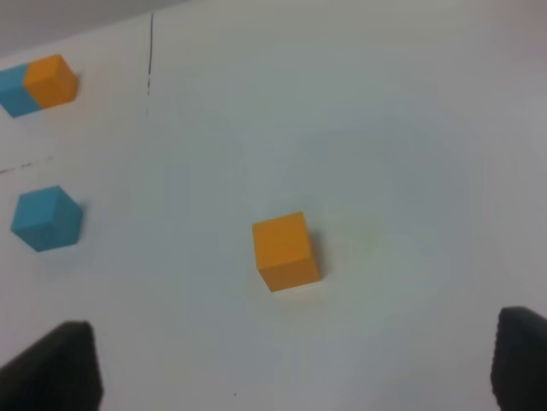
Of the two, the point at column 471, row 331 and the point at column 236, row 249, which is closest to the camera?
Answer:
point at column 471, row 331
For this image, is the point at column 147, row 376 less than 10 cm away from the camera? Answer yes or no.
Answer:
No.
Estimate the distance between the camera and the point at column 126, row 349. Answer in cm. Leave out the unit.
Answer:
34.1
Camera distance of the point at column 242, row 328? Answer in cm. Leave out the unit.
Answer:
33.3
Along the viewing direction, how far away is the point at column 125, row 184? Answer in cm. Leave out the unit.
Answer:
43.3
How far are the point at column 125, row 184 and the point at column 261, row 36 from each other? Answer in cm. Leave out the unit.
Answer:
21.0
